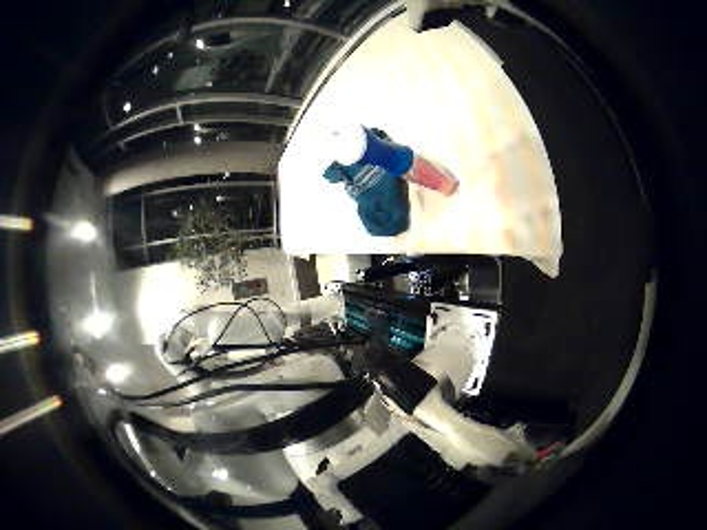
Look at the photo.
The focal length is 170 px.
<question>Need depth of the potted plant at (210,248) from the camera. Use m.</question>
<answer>approximately 1.612 meters</answer>
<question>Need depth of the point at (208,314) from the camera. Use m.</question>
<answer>approximately 0.353 meters</answer>
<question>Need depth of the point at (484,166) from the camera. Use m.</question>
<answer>approximately 0.251 meters</answer>
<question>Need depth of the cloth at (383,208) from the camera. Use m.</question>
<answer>approximately 0.429 meters</answer>
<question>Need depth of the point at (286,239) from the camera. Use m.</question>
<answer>approximately 1.338 meters</answer>
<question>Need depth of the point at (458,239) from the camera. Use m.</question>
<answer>approximately 0.328 meters</answer>
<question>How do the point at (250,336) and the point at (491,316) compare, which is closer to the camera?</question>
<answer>the point at (491,316)</answer>
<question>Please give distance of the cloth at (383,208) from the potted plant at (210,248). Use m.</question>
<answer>approximately 2.147 meters</answer>
